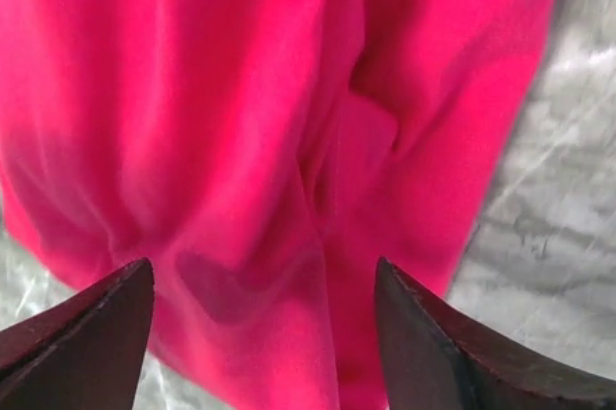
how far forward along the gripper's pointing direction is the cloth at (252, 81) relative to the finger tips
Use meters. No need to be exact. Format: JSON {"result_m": 0.02}
